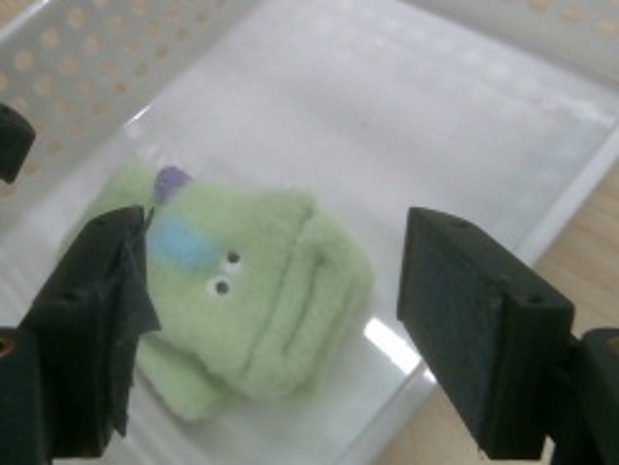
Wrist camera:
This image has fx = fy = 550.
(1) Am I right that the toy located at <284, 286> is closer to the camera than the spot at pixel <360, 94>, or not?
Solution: yes
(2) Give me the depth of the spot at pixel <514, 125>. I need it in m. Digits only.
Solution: 0.256
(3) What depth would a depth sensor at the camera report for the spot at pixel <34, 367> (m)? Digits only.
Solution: 0.060
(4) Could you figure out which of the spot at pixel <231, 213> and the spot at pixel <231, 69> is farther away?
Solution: spot at pixel <231, 69>
